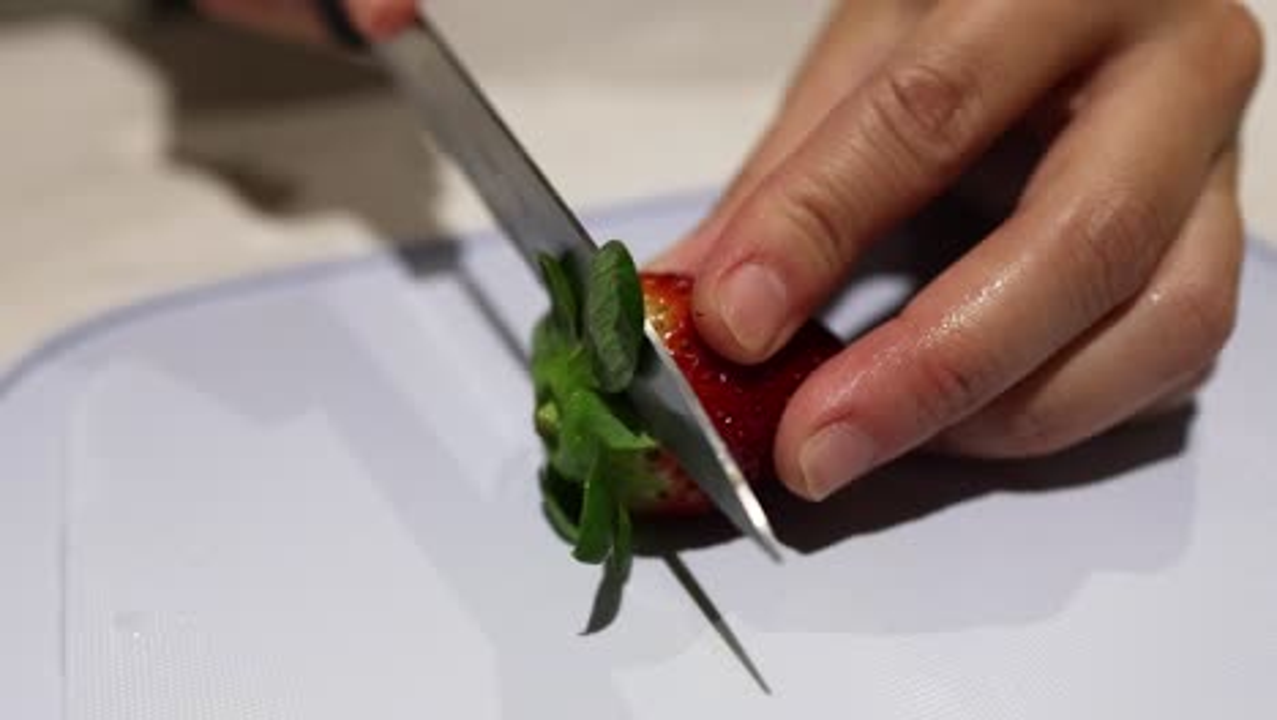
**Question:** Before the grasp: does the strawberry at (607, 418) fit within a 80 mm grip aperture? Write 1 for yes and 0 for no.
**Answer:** 1

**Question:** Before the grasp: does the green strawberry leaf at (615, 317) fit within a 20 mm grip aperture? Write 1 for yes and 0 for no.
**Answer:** 1

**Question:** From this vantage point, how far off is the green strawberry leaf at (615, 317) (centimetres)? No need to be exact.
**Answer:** Roughly 30 cm

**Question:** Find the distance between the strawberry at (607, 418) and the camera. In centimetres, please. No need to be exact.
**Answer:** Roughly 31 cm

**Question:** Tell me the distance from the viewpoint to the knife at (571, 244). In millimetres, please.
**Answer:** Roughly 319 mm

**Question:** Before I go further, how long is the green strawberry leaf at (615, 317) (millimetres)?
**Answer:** Roughly 19 mm

